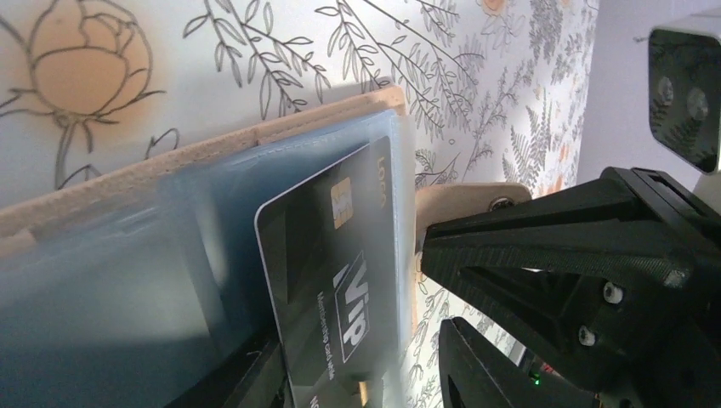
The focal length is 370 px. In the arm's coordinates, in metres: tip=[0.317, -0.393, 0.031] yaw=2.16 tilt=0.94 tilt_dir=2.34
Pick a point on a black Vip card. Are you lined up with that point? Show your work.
Black Vip card: pixel (324, 224)
Where the gripper would land if lowered straight down: (336, 320)
Error right in the picture ≈ -0.004 m
Error up in the picture ≈ 0.029 m
Picture right, in the arm's axes = (cos(yaw), sin(yaw)) = (cos(2.16), sin(2.16)) = (-0.556, 0.831)
Picture up, in the arm's axes = (-sin(yaw), cos(yaw)) = (-0.831, -0.556)
Move = error right × picture right + error up × picture up = -0.004 × (-0.556, 0.831) + 0.029 × (-0.831, -0.556) = (-0.022, -0.019) m
Target = tip + move = (0.317, -0.393) + (-0.022, -0.019) = (0.295, -0.412) m
Length of the move = √((-0.022)² + (-0.019)²) = 0.029 m
Lined up (within 0.02 m)? 0.029 ≥ 0.02, so no
